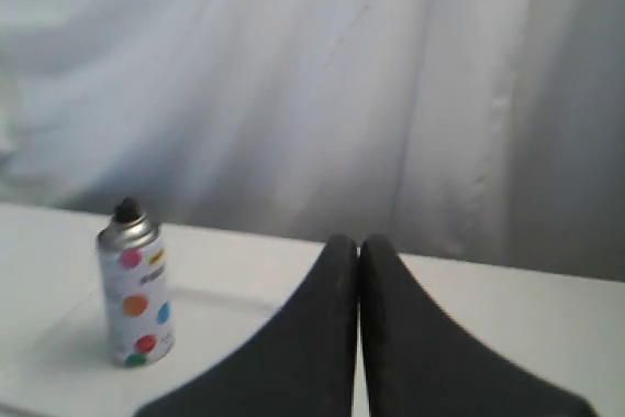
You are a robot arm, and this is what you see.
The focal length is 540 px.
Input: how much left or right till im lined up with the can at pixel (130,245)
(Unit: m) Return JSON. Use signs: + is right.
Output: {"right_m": -0.196}
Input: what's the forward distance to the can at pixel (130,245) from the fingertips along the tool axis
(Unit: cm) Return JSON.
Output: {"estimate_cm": 33.3}
